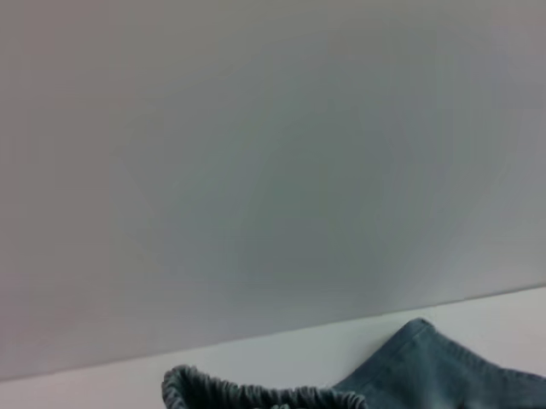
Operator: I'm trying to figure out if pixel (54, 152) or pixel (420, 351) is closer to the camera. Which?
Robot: Pixel (54, 152).
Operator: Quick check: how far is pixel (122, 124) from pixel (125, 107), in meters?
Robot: 0.013 m.
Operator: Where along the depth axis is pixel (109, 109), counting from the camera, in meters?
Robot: 0.344 m.
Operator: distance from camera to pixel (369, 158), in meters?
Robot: 0.474 m.
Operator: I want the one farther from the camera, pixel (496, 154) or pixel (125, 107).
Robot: Pixel (496, 154).
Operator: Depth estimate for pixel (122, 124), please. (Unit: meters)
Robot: 0.355 m.
